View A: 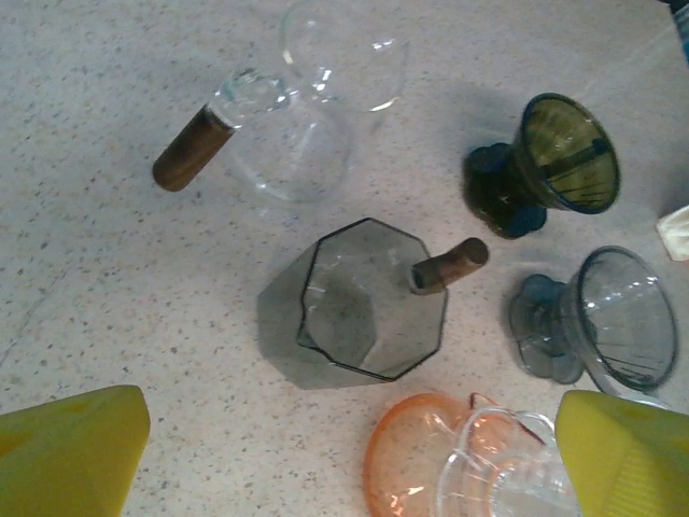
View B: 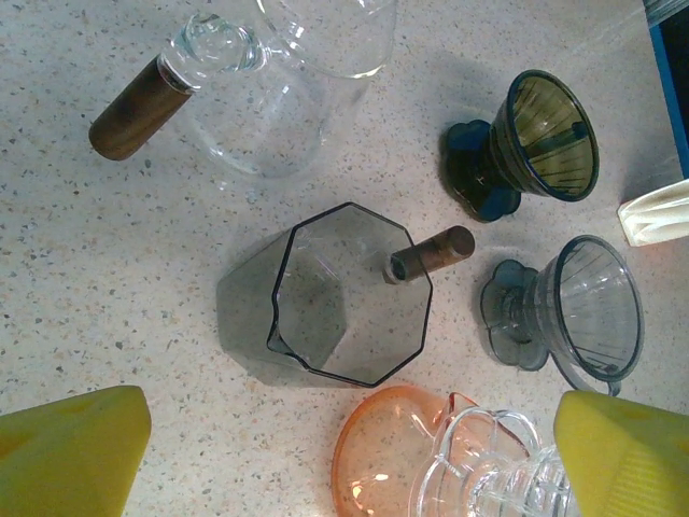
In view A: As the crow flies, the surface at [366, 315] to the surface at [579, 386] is 21.7 cm.
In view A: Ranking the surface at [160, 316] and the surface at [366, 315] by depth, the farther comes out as the surface at [366, 315].
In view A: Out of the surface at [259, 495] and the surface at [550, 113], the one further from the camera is the surface at [550, 113].
